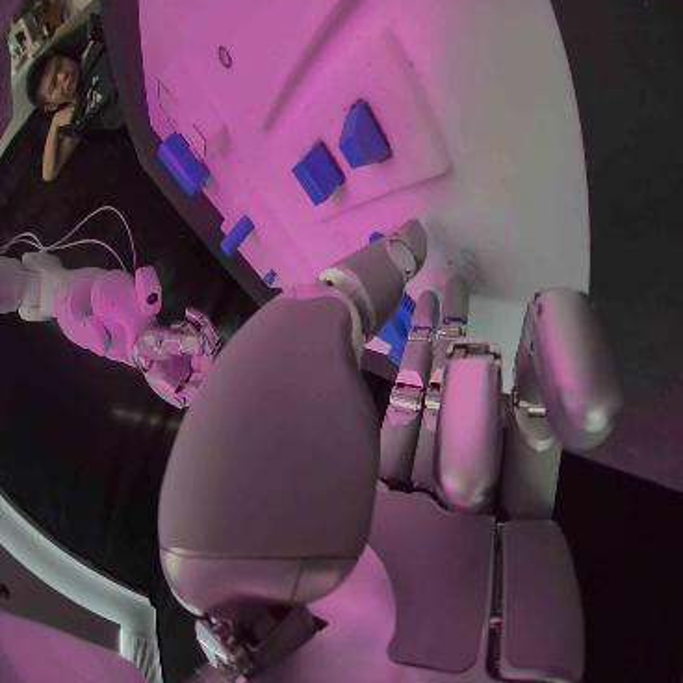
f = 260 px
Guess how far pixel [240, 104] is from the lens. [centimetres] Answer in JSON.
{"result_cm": 13.5}
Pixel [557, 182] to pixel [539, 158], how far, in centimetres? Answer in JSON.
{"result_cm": 1.0}
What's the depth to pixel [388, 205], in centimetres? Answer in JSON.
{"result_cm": 13.4}
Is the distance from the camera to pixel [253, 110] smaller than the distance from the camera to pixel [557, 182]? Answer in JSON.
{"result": false}
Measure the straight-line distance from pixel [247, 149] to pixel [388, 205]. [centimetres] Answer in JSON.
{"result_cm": 12.9}
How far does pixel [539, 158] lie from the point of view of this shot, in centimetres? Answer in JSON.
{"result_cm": 6.4}
